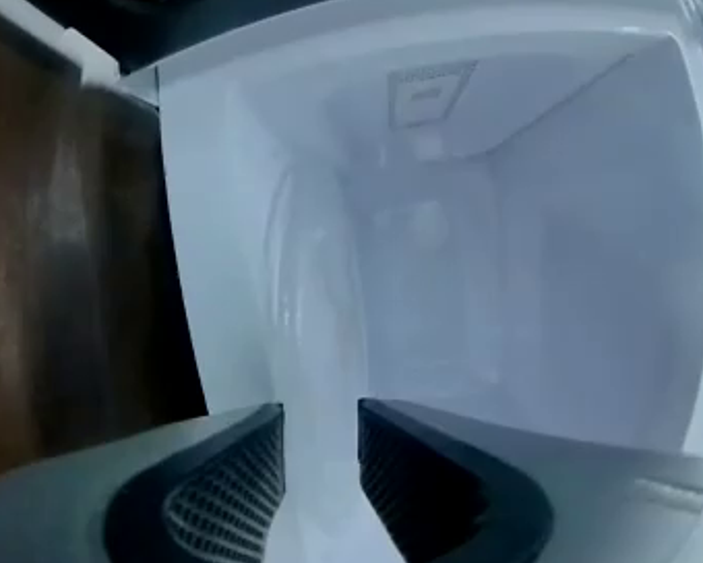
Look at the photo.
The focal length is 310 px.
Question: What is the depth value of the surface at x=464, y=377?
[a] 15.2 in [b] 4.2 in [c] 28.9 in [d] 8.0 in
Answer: a

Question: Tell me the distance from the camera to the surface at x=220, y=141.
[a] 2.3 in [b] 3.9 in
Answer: b

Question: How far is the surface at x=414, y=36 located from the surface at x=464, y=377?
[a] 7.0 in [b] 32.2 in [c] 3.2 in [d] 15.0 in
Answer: d

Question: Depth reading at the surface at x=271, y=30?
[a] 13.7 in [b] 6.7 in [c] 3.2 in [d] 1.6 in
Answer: c

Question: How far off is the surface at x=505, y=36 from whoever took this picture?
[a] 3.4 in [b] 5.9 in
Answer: a

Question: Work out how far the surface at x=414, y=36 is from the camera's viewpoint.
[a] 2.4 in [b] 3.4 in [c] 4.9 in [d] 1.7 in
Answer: b

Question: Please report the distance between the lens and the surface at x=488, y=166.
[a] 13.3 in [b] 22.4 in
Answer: a

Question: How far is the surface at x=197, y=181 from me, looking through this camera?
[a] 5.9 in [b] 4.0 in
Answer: b

